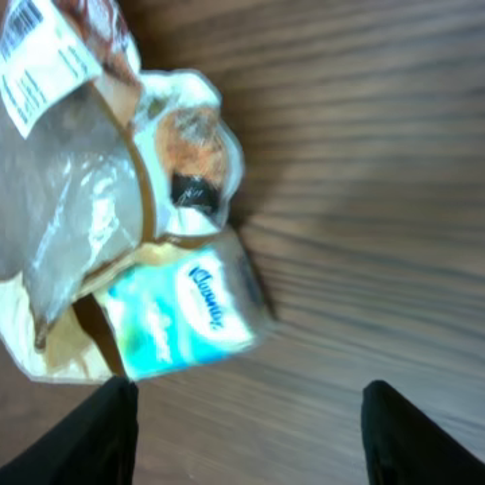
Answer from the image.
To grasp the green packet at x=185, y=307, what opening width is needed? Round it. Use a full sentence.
To grasp the green packet at x=185, y=307, the gripper must open about 5 cm.
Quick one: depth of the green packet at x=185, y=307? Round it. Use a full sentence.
The green packet at x=185, y=307 sits 18 cm from the camera.
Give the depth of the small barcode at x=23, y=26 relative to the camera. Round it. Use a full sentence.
Looking through the camera, the small barcode at x=23, y=26 is about 16 cm away.
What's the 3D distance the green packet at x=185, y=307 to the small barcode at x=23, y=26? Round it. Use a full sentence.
A straight line from the green packet at x=185, y=307 to the small barcode at x=23, y=26 would be 12 cm long.
